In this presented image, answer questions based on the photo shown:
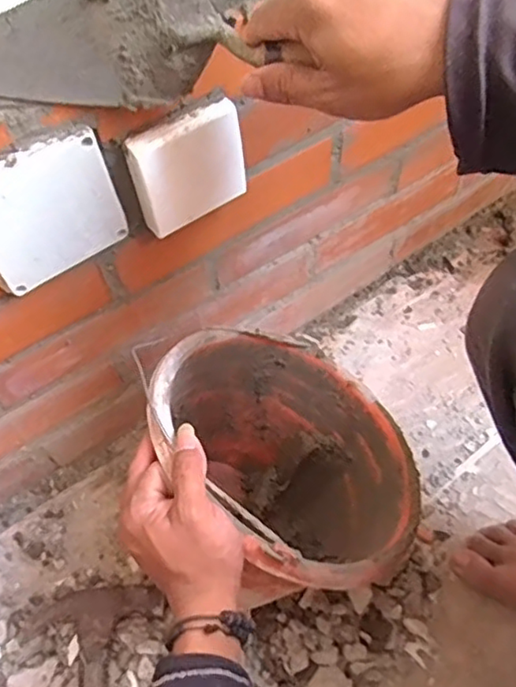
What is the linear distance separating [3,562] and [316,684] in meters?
0.334

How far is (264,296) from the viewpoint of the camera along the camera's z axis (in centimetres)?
69.3

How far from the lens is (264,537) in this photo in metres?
0.419

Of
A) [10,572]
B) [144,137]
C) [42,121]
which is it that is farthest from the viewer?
[10,572]

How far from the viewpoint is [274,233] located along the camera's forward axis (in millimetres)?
620

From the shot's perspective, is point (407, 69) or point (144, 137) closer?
point (407, 69)

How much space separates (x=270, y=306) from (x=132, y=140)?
0.314m

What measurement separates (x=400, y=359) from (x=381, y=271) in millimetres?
126

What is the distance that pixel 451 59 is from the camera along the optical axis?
29.7 cm

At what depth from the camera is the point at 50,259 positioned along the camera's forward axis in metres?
0.459

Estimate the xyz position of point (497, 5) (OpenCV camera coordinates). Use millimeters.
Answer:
(111, -156, 286)

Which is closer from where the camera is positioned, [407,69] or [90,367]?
[407,69]

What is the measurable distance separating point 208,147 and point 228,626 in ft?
1.078

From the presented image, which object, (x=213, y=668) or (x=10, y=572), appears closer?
(x=213, y=668)

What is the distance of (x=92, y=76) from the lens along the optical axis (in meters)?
0.378

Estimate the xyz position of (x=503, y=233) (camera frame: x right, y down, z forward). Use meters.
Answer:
(0.326, -0.146, 0.826)

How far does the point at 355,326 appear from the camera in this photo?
0.769m

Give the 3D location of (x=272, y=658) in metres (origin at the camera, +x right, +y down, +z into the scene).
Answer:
(0.013, 0.283, 0.559)

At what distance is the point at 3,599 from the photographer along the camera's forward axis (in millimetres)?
612

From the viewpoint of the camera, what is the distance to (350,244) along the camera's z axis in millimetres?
710

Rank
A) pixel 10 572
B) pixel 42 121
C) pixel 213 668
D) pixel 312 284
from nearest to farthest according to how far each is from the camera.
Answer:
pixel 213 668, pixel 42 121, pixel 10 572, pixel 312 284

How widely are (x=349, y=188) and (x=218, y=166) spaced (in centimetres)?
20.1

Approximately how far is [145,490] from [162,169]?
0.228 m
